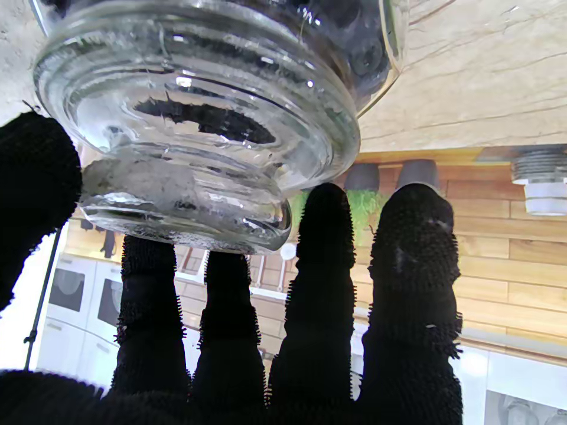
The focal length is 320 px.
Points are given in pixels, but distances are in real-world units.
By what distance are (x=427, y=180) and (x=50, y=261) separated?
1209mm

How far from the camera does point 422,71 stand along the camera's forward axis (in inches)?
11.02

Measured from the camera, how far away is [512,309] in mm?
426

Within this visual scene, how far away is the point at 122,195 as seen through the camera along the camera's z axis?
0.08 m

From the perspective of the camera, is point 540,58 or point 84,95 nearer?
point 84,95

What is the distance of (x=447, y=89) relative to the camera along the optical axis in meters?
0.30

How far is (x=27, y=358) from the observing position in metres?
0.99

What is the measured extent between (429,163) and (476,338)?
0.25 metres

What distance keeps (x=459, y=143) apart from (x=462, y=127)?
3.5 cm

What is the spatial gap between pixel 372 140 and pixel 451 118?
0.09 m

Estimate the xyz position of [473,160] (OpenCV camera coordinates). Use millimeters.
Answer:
(269, -74, 507)

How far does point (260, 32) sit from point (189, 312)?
0.67 metres

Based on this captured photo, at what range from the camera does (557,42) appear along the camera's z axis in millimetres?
239

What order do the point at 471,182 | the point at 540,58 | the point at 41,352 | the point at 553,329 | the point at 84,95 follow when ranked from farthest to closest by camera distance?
the point at 41,352, the point at 471,182, the point at 553,329, the point at 540,58, the point at 84,95

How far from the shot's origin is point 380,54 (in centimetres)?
9.6

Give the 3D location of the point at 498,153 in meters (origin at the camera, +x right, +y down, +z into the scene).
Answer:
(0.297, -0.081, 0.497)

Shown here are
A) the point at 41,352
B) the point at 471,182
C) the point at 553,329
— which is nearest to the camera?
the point at 553,329

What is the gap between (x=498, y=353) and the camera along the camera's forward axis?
16.39 inches

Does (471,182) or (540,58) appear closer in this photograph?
(540,58)

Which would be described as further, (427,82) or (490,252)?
(490,252)

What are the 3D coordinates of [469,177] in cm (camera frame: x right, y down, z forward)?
(26.1, -4.8, 50.1)

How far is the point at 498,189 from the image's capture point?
1.576ft
